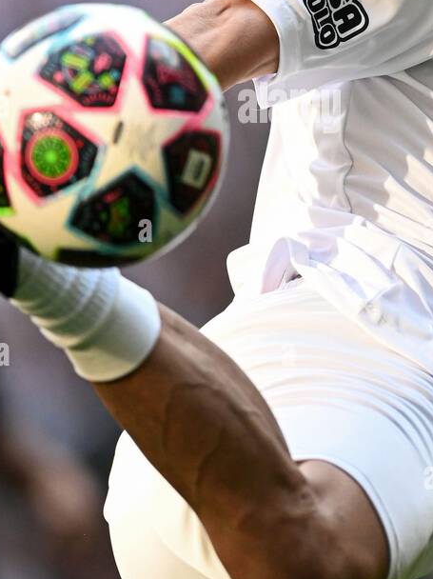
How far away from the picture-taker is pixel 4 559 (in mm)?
3941

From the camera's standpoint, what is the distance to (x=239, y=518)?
1746 mm

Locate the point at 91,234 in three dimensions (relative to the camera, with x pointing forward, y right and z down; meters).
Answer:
(1.60, -0.13, -0.06)

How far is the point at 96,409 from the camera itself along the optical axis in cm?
402

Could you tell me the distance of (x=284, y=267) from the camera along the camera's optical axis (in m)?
2.27

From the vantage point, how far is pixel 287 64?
6.72 feet

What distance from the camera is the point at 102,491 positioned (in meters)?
3.98

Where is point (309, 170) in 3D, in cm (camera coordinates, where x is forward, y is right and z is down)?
(228, 14, -17)

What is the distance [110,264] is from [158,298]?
2.39 metres

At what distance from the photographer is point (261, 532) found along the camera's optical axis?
1751 mm

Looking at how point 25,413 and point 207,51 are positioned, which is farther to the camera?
point 25,413

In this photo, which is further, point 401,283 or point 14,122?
point 401,283

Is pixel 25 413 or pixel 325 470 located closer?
pixel 325 470

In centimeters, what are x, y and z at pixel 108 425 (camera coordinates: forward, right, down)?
(405, -27, 34)

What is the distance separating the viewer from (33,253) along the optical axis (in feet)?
5.40

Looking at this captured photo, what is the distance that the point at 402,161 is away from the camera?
2256 mm

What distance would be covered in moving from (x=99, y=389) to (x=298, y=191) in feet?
2.28

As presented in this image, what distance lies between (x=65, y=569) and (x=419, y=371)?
6.85ft

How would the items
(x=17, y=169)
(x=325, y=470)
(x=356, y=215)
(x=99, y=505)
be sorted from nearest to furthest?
(x=17, y=169)
(x=325, y=470)
(x=356, y=215)
(x=99, y=505)

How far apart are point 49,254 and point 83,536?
2.47m

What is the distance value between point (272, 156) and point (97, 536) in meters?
1.81

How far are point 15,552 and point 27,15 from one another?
135 cm

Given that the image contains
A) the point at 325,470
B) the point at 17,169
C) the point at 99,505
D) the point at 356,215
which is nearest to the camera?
the point at 17,169
